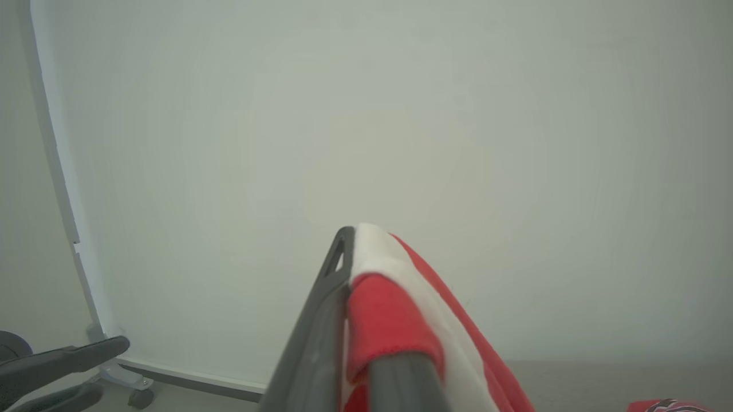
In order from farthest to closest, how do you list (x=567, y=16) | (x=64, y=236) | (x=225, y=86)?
(x=64, y=236)
(x=225, y=86)
(x=567, y=16)

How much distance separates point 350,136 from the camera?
1.823 ft

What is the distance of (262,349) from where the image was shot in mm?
737

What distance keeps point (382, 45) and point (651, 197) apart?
52.7cm

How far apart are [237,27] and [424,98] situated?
1.365 ft

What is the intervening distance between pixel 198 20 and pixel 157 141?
0.297 metres

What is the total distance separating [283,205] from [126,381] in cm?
76.4

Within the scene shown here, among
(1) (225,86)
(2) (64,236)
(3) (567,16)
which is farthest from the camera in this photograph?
(2) (64,236)

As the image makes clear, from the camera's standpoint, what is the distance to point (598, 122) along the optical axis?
435mm

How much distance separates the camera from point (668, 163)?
41.2 cm

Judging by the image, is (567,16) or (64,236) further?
(64,236)

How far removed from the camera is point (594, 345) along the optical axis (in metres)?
0.510

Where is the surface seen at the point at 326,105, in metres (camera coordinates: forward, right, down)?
(0.555, -0.075, -0.244)

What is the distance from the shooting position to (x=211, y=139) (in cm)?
63.9

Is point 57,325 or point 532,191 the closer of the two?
point 532,191

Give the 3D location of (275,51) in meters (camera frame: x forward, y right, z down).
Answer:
(0.556, -0.178, -0.357)

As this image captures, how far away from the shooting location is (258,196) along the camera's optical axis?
0.642 metres

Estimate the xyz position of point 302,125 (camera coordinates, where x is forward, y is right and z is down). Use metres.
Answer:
(0.576, -0.128, -0.213)

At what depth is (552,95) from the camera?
0.449m

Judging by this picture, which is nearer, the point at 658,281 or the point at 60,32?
the point at 658,281

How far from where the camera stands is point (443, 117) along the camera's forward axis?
0.504m

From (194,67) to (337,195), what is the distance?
0.432 m

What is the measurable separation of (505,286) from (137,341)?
42.81 inches
